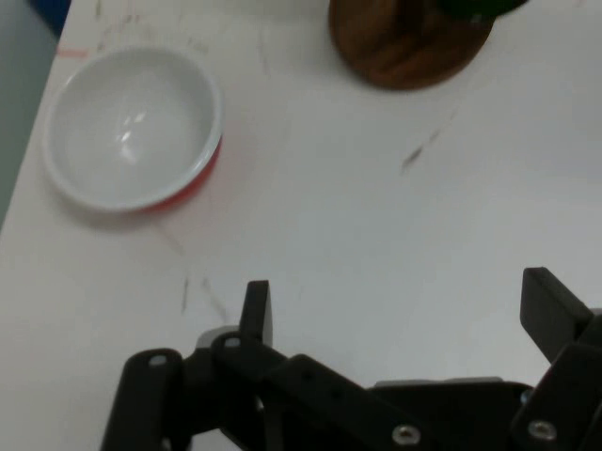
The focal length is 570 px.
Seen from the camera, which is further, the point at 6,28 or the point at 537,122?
the point at 6,28

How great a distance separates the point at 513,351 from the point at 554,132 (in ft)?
0.598

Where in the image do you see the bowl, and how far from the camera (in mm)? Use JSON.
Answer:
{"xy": [133, 126], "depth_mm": 498}

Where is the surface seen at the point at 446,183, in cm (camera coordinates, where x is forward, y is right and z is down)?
(46.1, 11.7, -3.3)

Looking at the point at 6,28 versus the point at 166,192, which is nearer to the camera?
the point at 166,192

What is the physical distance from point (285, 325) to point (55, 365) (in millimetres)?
181

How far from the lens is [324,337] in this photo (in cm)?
43.1

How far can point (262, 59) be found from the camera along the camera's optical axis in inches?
20.35

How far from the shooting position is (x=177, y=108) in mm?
497

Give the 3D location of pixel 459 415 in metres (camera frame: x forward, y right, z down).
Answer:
(0.108, 0.030, 0.036)

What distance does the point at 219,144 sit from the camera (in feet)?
1.620

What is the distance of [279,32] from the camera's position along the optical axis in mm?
525

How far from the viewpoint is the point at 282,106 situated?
1.639 ft

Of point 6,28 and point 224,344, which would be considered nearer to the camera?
point 224,344

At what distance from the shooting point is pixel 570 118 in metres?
0.467

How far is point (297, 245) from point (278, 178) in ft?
0.205

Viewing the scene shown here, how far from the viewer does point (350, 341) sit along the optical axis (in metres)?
0.428

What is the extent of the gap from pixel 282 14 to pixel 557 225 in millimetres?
304
